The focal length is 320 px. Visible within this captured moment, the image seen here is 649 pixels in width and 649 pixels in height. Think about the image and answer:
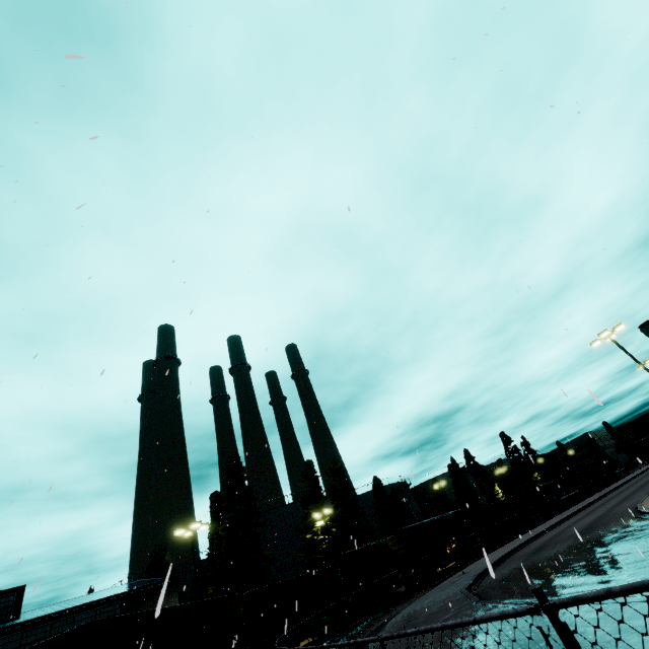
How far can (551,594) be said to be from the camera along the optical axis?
12180 millimetres

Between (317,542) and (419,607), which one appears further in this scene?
(317,542)

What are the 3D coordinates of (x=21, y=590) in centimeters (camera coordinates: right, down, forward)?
(-2199, 1934, 2358)

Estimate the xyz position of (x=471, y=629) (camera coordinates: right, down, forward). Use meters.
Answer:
(5.02, 10.45, 11.12)

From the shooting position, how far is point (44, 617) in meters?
21.3

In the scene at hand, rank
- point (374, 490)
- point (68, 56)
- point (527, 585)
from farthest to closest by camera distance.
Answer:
point (374, 490)
point (527, 585)
point (68, 56)

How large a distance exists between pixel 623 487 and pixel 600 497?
24.5 ft

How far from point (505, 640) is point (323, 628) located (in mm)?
22342

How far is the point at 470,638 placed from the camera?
402 inches

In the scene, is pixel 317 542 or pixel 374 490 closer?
pixel 317 542

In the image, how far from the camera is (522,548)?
1175 inches

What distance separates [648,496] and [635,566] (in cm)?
1921

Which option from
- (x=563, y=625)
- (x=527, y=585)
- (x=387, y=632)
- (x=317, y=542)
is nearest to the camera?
(x=563, y=625)

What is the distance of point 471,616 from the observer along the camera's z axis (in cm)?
1291

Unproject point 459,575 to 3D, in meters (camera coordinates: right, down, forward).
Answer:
(11.83, 21.93, 28.36)

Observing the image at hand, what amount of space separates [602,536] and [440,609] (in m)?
10.6

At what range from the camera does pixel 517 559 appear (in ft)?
82.4

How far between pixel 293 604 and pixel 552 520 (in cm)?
3827

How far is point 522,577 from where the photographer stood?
57.8 ft

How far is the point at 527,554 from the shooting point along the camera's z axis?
25328mm

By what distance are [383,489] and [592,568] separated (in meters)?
43.0

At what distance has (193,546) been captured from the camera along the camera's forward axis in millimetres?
24594

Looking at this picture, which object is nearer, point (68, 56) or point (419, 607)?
point (68, 56)
